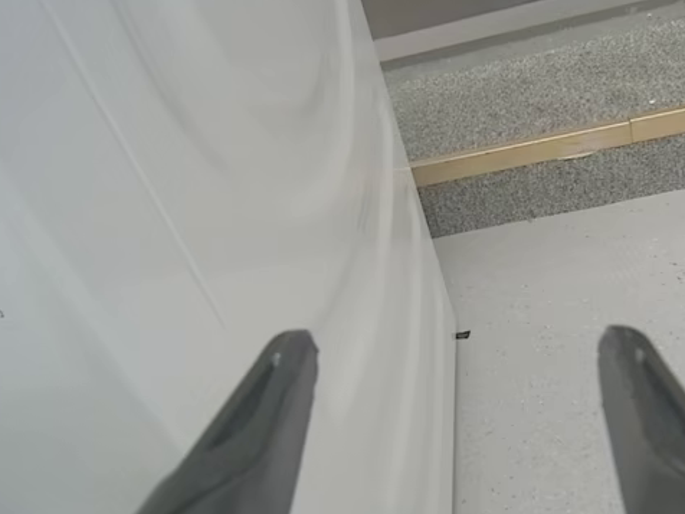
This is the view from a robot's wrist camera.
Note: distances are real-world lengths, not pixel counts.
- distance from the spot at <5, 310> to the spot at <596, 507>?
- My estimate is 50.4 centimeters.
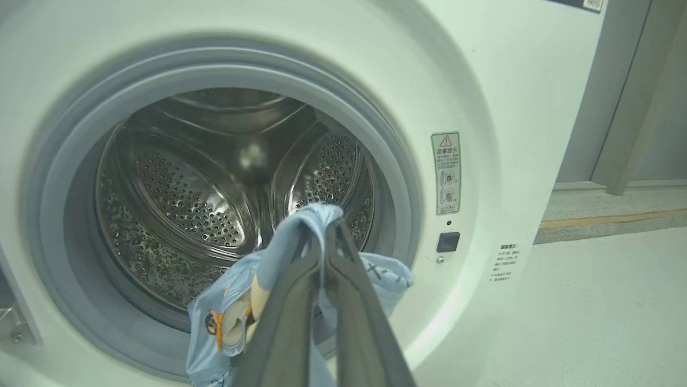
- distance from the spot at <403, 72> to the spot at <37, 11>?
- My estimate is 23.7 centimeters.
